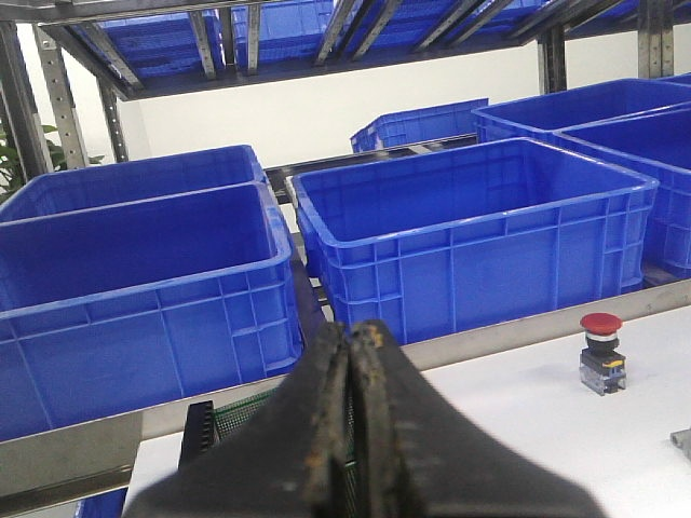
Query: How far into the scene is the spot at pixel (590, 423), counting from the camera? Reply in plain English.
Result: The depth of the spot at pixel (590, 423) is 51cm.
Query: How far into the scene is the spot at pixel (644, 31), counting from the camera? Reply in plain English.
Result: The depth of the spot at pixel (644, 31) is 184cm.
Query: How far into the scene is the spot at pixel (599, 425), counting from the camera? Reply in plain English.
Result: The depth of the spot at pixel (599, 425) is 51cm.
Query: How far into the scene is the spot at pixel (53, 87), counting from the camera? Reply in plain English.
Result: The depth of the spot at pixel (53, 87) is 150cm.
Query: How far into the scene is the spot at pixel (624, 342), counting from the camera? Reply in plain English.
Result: The depth of the spot at pixel (624, 342) is 65cm.
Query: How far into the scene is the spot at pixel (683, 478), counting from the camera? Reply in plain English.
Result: The depth of the spot at pixel (683, 478) is 43cm.
